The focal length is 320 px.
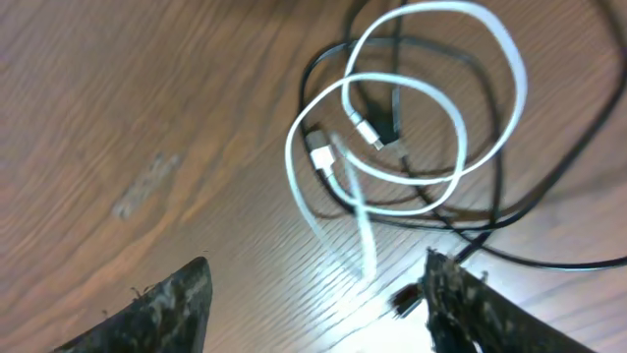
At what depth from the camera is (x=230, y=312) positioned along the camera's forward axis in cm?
28.1

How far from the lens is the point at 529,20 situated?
0.675 ft

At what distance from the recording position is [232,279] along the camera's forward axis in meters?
0.274

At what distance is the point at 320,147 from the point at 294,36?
3.19 inches

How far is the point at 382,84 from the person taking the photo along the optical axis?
226 millimetres

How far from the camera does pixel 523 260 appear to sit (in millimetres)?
238

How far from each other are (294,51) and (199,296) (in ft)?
0.623

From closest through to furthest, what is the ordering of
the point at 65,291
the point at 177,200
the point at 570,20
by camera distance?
the point at 570,20 → the point at 177,200 → the point at 65,291

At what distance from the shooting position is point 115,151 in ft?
0.866

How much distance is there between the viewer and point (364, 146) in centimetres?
23.6

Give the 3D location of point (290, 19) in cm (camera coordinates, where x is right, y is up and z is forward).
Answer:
(-1.6, 11.1, 22.5)

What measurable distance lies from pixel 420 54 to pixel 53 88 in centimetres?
29.2

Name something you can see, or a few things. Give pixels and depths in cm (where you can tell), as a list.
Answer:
- table (146,117): 25.4 cm
- small black plug (402,301): 25.7 cm
- black cables (395,112)
- white cable (289,156)

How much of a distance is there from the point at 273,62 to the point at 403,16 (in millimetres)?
95

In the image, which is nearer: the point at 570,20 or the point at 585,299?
the point at 570,20

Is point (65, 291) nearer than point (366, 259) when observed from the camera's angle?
No

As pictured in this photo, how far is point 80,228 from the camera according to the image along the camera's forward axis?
0.284 meters

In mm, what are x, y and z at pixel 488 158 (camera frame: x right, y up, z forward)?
(125, 13, 227)
